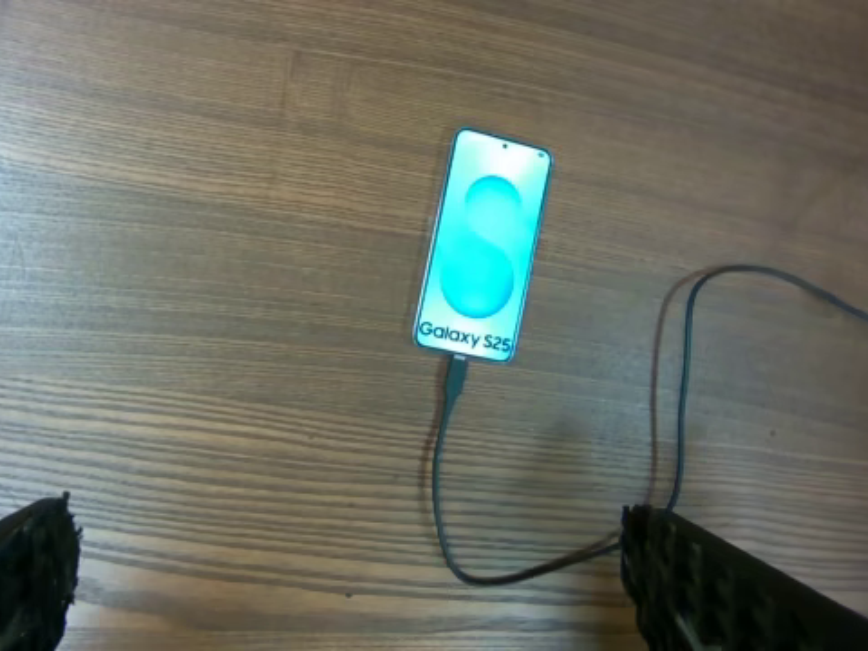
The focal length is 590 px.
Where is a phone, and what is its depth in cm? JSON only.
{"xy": [487, 228], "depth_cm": 38.8}
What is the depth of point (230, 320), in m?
0.37
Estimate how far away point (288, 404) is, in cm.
37.6
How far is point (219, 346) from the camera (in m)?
0.37
